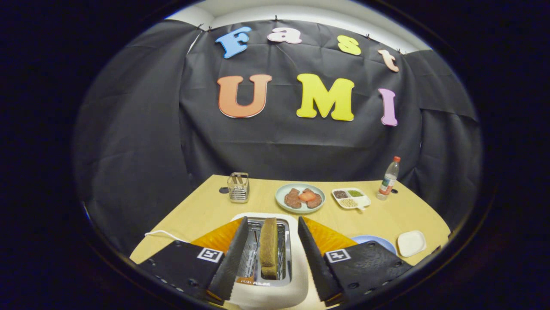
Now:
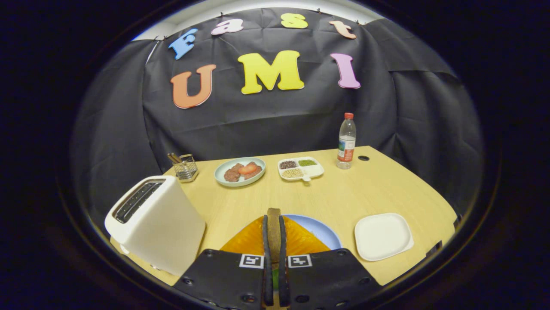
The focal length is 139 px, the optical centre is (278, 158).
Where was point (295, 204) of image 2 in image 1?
[357, 229]
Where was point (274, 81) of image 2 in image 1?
[329, 109]
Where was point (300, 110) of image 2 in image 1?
[347, 140]
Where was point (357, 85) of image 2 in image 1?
[395, 123]
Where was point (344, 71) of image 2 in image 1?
[387, 108]
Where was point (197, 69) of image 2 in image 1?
[251, 77]
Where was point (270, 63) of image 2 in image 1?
[327, 89]
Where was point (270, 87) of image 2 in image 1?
[324, 114]
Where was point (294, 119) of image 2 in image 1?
[340, 149]
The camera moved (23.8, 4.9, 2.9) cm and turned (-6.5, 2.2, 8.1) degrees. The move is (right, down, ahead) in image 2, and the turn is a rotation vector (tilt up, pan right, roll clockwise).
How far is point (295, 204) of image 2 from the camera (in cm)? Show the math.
In image 1: (357, 229)
Lens distortion: too large to triangulate
Depth ≈ 35.6 cm
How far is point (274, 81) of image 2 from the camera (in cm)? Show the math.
In image 1: (329, 109)
Lens distortion: too large to triangulate
Depth ≈ 65.7 cm
